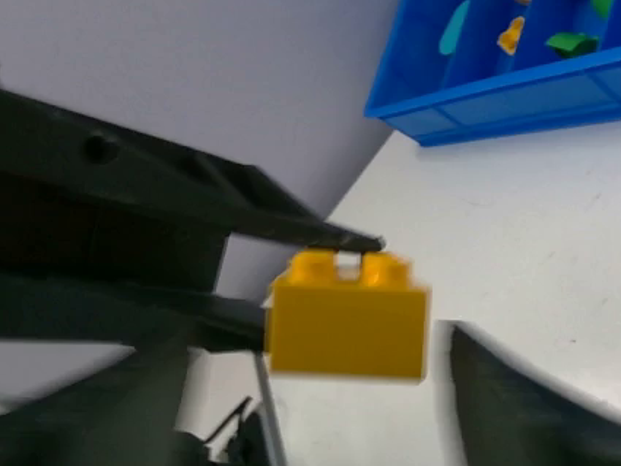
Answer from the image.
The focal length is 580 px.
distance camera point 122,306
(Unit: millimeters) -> 157
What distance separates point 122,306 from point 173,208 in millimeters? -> 30
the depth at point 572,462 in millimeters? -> 60
